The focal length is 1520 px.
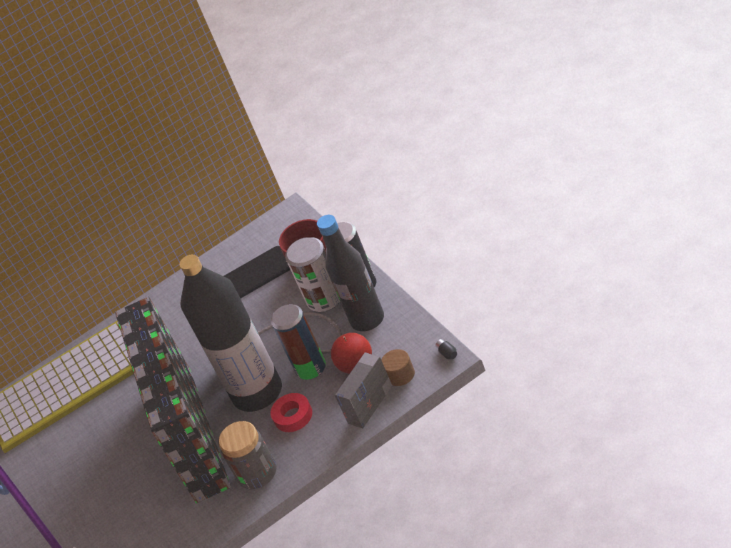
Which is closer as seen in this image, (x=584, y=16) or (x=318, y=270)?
(x=318, y=270)

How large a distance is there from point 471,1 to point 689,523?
1.851 m

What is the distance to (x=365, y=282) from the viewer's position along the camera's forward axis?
96.82 inches

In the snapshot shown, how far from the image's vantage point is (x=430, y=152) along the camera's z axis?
383.4 centimetres

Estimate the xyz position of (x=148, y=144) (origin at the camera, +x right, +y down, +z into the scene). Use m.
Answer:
(-0.393, -0.234, 2.747)

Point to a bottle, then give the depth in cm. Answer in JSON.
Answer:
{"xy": [228, 337], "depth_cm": 234.6}

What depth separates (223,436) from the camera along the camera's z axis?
2315 mm

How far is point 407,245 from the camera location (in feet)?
11.892

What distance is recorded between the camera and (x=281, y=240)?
262.0 cm

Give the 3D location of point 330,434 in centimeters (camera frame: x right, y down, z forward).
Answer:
(-5.4, 25.2, 238.8)

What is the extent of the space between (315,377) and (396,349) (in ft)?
0.487

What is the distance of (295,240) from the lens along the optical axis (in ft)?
8.709

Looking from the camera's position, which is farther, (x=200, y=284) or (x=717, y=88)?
(x=717, y=88)

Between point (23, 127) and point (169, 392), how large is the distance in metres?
0.601

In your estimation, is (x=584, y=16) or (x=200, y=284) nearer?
(x=200, y=284)

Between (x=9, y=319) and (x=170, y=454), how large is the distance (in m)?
0.637

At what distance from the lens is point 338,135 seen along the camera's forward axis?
3.983 meters

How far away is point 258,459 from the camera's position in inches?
90.98
